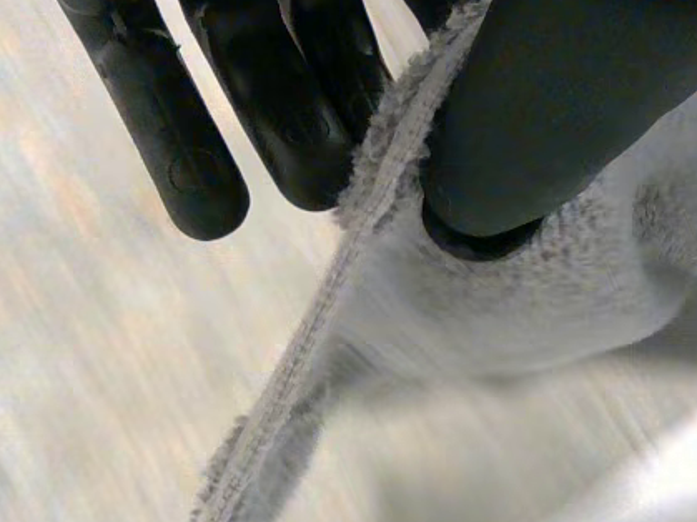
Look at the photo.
(1) Depth estimate for point (49, 305), please. Measure in centimetres.
Solution: 53.4cm or so.
(2) Looking at this photo, what's the depth of point (57, 507)? Measure in centimetres.
Solution: Roughly 52.8cm from the viewpoint.
(3) Checking: how far is point (564, 519) from my camera right now? Measure in centimetres.
Solution: Roughly 54.8cm from the viewpoint.
(4) Compute the depth of point (172, 374) in camera coordinates. Measure in centimetres.
Solution: It's roughly 53.7cm from the lens.
(5) I want to know how far point (192, 354) is from the camera. Measure in centimetres.
Solution: About 53.8cm.
(6) Give me the direct distance from point (405, 512) to point (564, 519). Measure in centimetres.
Solution: The distance is about 13.5cm.
